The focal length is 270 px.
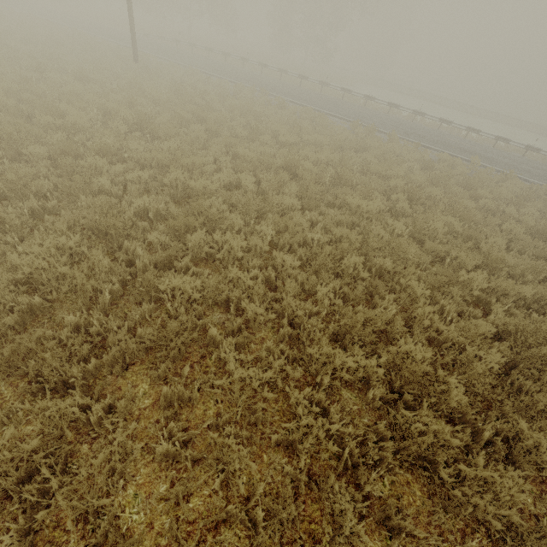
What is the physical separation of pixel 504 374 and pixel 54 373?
6.40 m

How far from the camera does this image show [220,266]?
5.17 m

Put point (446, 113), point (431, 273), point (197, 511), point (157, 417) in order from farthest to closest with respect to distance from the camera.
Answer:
point (446, 113)
point (431, 273)
point (157, 417)
point (197, 511)

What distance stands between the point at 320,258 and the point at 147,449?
12.4 feet

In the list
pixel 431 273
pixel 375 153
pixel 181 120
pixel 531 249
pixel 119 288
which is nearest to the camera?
pixel 119 288

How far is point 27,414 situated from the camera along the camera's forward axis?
9.42ft

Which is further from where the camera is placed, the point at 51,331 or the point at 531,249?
the point at 531,249

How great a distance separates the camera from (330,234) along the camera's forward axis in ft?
21.0

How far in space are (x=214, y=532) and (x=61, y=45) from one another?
2198 cm

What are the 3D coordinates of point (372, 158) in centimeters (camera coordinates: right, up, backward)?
(388, 452, -1075)

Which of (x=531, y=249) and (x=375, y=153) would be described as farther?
(x=375, y=153)

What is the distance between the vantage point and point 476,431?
3576 mm

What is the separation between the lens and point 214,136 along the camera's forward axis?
31.9 feet

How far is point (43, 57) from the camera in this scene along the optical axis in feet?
42.5

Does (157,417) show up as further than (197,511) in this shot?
Yes

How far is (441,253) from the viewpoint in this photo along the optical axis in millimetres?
6484

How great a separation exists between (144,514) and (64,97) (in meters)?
11.9

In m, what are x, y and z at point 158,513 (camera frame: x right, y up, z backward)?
(-1.06, -2.21, -2.52)

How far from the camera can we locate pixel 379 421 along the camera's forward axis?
3.56 m

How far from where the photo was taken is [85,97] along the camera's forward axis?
33.1 ft
